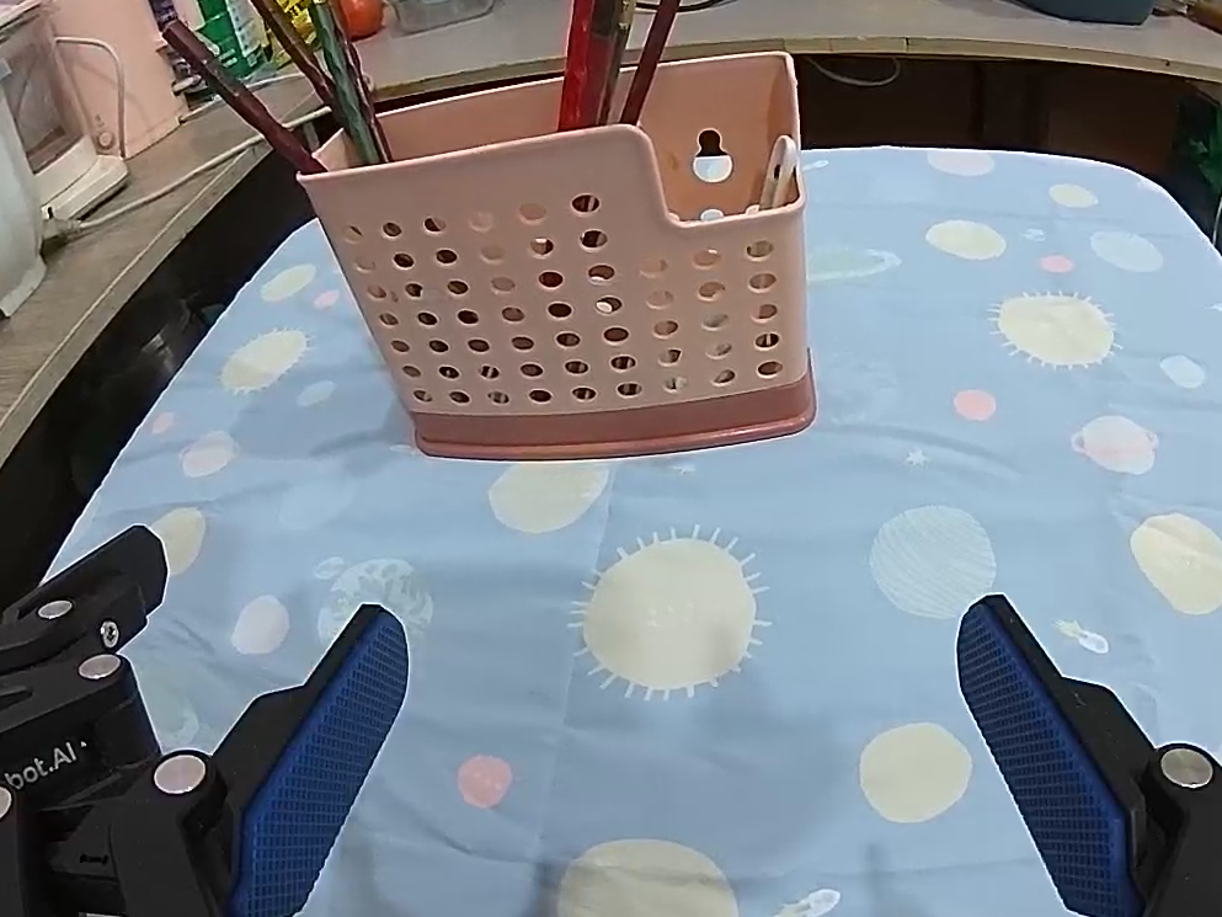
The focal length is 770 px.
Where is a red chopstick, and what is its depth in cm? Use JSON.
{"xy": [574, 52], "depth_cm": 21.1}
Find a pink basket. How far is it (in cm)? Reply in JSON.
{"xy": [554, 302], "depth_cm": 28.1}
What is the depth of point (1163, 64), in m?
0.61
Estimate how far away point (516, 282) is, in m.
0.28
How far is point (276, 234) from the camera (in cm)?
73.8
